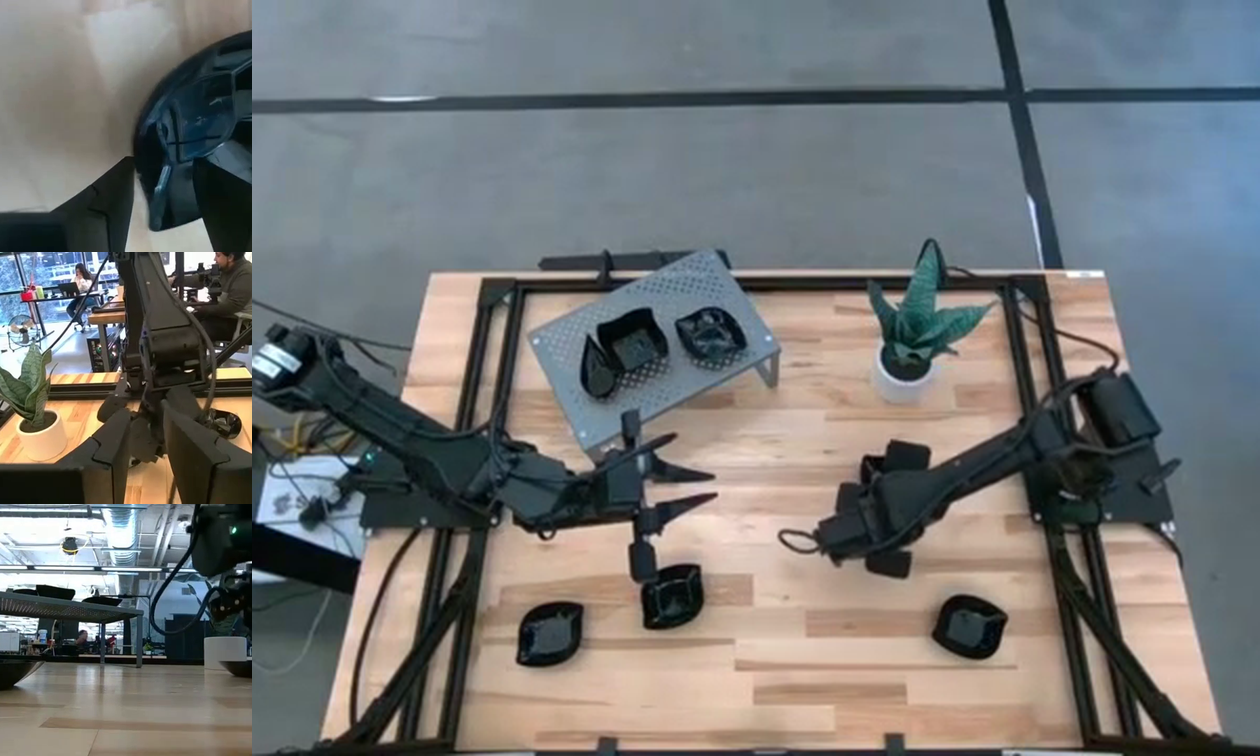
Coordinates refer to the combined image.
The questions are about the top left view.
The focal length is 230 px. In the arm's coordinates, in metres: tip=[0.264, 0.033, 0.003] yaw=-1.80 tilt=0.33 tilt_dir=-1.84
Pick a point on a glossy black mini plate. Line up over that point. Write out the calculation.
Glossy black mini plate: pixel (225, 105)
Spot straight below the gripper: (164, 167)
Offset right in the image: about 0.029 m
Offset up in the image: about 0.029 m
Image right, in the arm's axes = (cos(yaw), sin(yaw)) = (cos(-1.80), sin(-1.80)) = (-0.227, -0.974)
Image up, in the arm's axes = (-sin(yaw), cos(yaw)) = (0.974, -0.227)
Move = offset right * image right + offset up * image up = 0.029 * (-0.227, -0.974) + 0.029 * (0.974, -0.227) = (0.022, -0.035) m
Target = tip + move = (0.264, 0.033) + (0.022, -0.035) = (0.286, -0.002) m
Distance to move = sqrt(0.022^2 + (-0.035)^2) = 0.041 m
Lined up already (within 0.02 m)? 0.041 >= 0.02, so no
